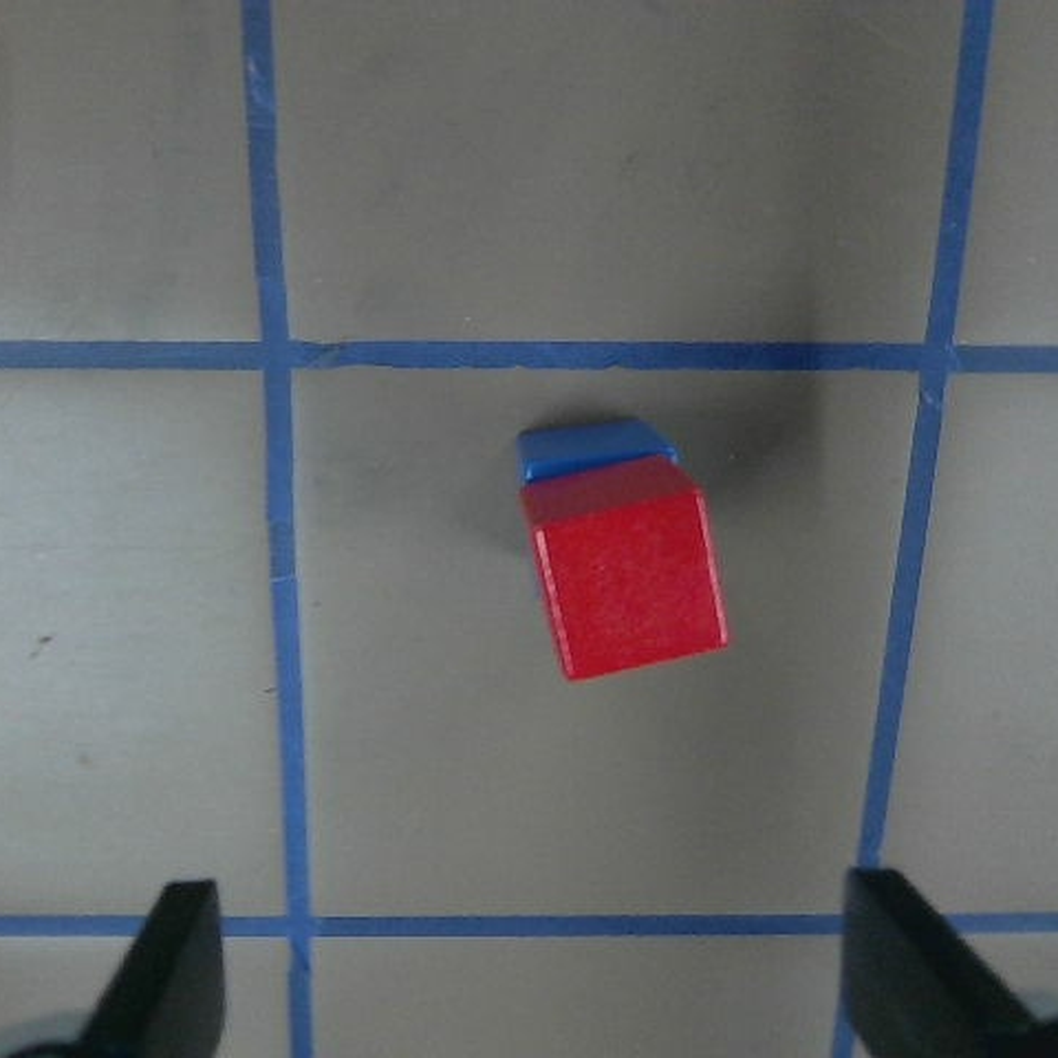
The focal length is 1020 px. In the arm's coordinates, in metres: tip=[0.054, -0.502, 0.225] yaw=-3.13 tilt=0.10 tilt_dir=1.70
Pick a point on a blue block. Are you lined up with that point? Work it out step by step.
Blue block: pixel (583, 448)
Going straight down, the gripper lands at: (477, 558)
Gap right in the picture ≈ 0.036 m
Gap up in the picture ≈ 0.046 m
Picture right, in the arm's axes = (cos(yaw), sin(yaw)) = (cos(-3.13), sin(-3.13)) = (-1.000, -0.012)
Picture up, in the arm's axes = (-sin(yaw), cos(yaw)) = (0.012, -1.000)
Move = gap right × picture right + gap up × picture up = 0.036 × (-1.000, -0.012) + 0.046 × (0.012, -1.000) = (-0.035, -0.046) m
New position = tip + move = (0.054, -0.502) + (-0.035, -0.046) = (0.019, -0.548) m
Distance to move = √((-0.035)² + (-0.046)²) = 0.058 m
Lined up (within 0.02 m)? 0.058 ≥ 0.02, so no
